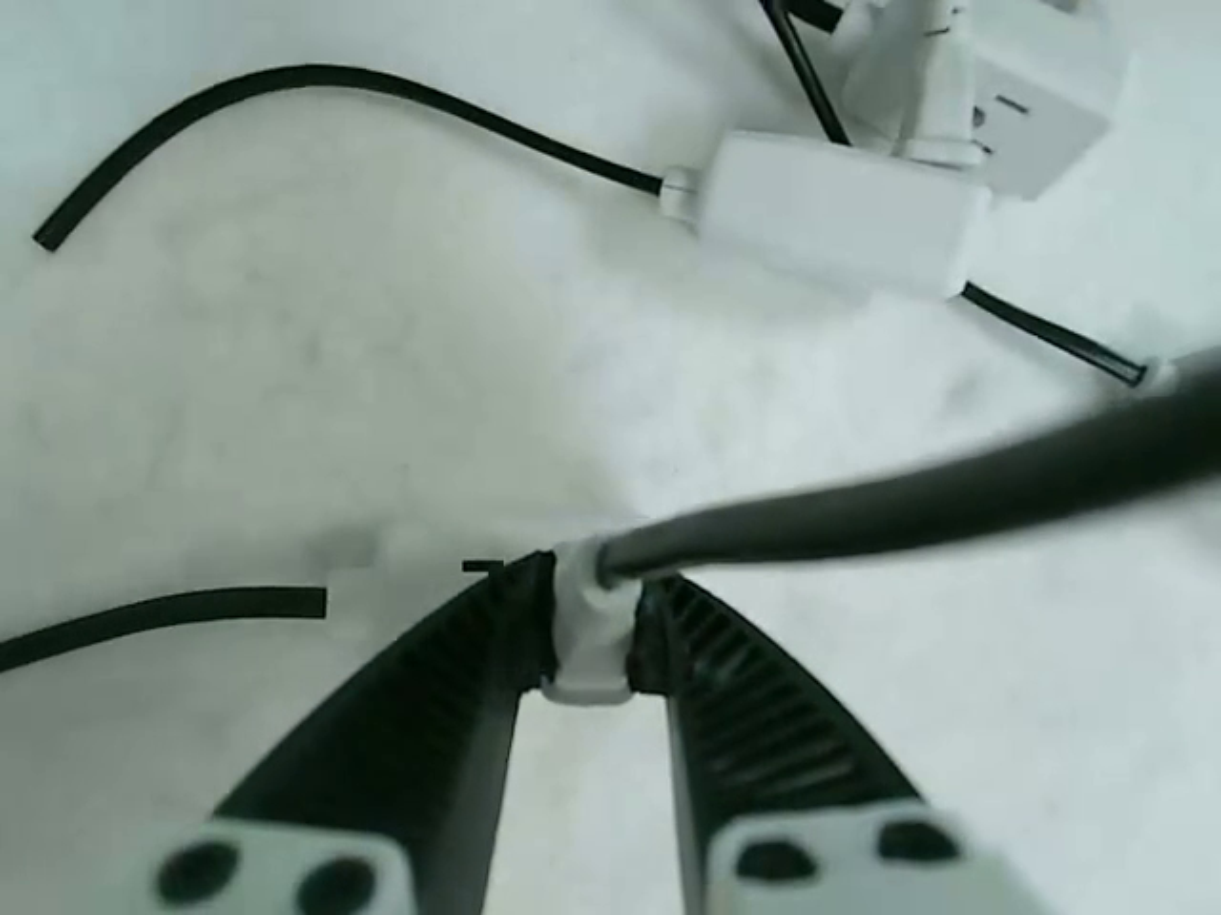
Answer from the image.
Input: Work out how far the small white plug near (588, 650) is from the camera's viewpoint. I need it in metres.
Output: Roughly 0.124 m from the viewpoint.
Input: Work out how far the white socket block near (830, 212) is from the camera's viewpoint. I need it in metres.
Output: Roughly 0.149 m from the viewpoint.
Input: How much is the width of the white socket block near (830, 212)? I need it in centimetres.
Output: Around 2.3 cm, I'd say.
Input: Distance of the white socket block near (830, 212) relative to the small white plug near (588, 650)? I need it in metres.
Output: Roughly 0.085 m.
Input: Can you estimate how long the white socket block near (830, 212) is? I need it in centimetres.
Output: 4.7 cm.
